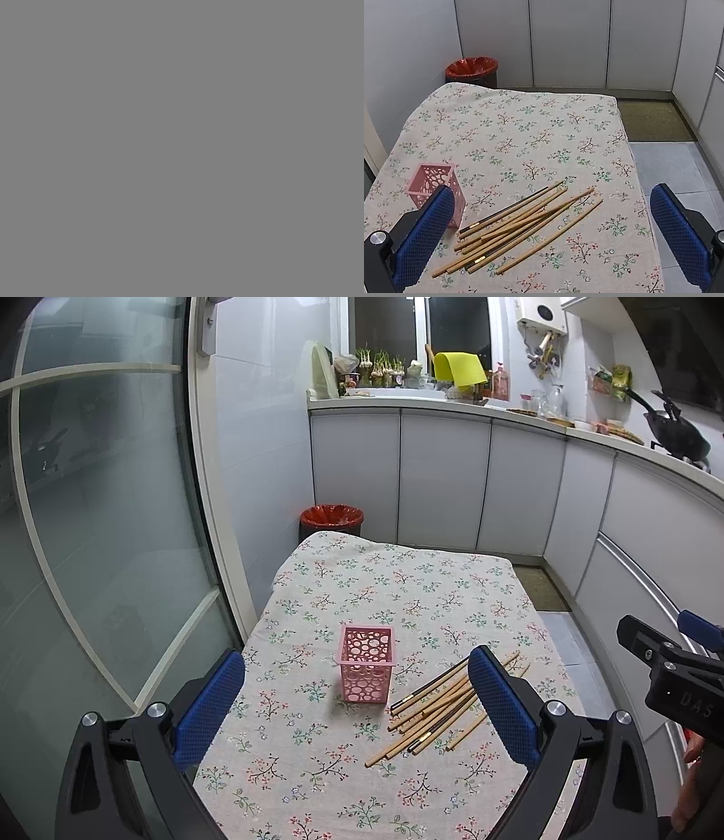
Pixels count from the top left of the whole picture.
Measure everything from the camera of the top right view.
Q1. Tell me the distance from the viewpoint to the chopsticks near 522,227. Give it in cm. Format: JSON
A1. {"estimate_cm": 40.8}

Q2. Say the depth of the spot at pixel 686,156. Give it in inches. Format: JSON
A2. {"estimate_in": 36.9}

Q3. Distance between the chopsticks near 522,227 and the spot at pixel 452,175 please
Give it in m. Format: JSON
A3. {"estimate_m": 0.150}

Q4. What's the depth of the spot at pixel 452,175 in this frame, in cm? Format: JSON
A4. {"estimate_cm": 39.2}

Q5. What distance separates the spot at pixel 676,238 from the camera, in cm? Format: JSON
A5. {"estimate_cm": 8.6}

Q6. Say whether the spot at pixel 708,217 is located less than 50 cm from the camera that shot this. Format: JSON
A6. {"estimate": false}

